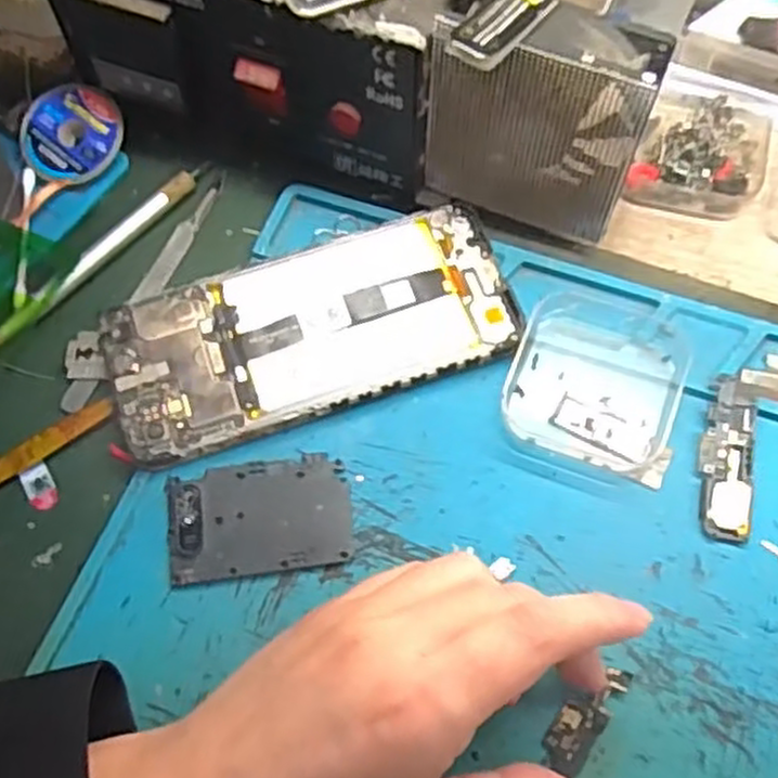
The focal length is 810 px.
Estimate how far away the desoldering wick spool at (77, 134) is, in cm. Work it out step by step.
Edge pixels: (18, 134), (124, 134)
Physical size parallel to the image plane ≈ 4.7 cm
Apparent size = 124 - 18 = 106 px
Distance = focal length · physical size / apparent size = 810 · 4.7 / 106 = 35.9 cm
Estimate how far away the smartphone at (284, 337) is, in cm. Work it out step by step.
Edge pixels: (113, 398), (501, 270)
Physical size parallel to the image plane ≈ 16.3 cm
Apparent size = √((501 - 113)² + (398 - 270)²) = 409 px
Distance = focal length · physical size / apparent size = 810 · 16.3 / 409 = 32.3 cm
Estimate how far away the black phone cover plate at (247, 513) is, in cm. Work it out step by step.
Edge pixels: (167, 530), (352, 508)
Physical size parallel to the image plane ≈ 6.9 cm
Apparent size = √((352 - 167)² + (530 - 508)²) = 186 px
Distance = focal length · physical size / apparent size = 810 · 6.9 / 186 = 30.0 cm
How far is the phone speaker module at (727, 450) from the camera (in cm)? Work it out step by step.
Edge pixels: (730, 376), (725, 543)
Physical size parallel to the image plane ≈ 6.3 cm
Apparent size = √((730 - 725)² + (543 - 376)²) = 167 px
Distance = focal length · physical size / apparent size = 810 · 6.3 / 167 = 30.6 cm
